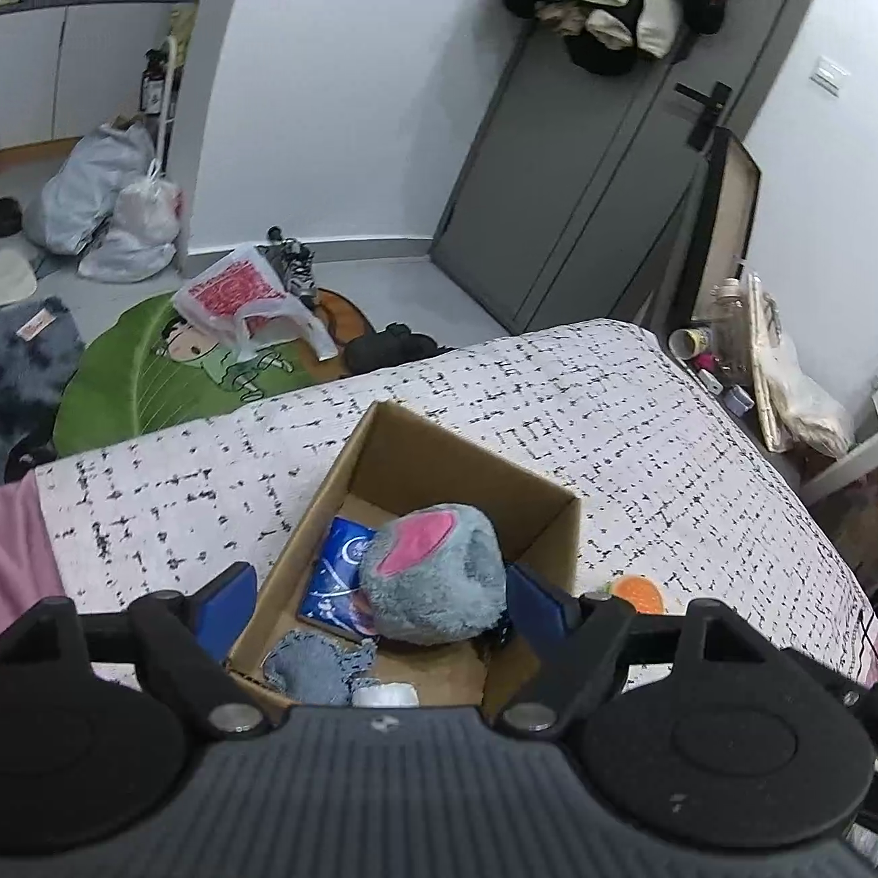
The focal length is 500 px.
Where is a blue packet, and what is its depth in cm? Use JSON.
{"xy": [339, 575], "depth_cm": 29.2}
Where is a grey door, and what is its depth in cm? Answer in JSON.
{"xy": [579, 177], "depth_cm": 116.7}
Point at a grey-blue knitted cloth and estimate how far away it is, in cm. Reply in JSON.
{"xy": [315, 666], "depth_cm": 25.4}
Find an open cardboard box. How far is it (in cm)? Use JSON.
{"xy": [552, 535], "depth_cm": 31.2}
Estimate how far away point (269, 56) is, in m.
0.851
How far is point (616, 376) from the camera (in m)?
0.592
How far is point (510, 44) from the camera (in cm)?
110.0
